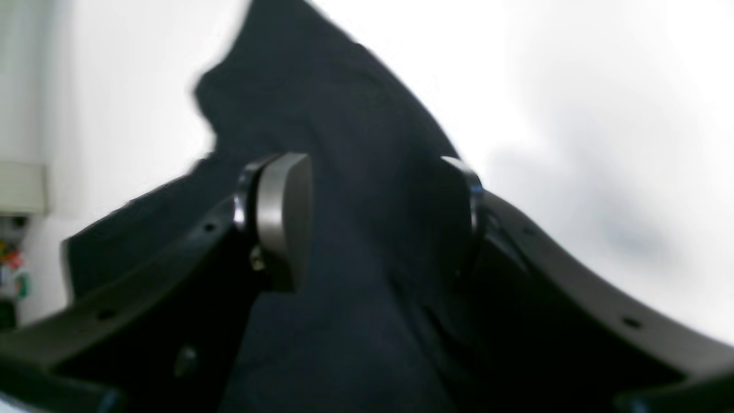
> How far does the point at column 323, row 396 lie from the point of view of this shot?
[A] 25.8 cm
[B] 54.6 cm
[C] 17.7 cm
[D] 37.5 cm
A
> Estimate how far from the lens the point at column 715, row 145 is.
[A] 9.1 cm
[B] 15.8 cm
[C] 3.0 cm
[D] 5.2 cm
B
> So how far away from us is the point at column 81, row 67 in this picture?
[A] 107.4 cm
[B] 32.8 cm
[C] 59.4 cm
C
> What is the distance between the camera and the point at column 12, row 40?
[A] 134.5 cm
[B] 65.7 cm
B
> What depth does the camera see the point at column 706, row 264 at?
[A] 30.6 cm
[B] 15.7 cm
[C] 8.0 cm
B
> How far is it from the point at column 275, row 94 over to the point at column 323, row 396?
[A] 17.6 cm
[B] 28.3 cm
B
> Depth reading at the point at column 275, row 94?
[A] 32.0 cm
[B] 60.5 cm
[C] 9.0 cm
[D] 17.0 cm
A
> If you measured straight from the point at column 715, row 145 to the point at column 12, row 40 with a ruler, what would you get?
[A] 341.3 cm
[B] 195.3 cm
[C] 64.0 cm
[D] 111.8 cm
D
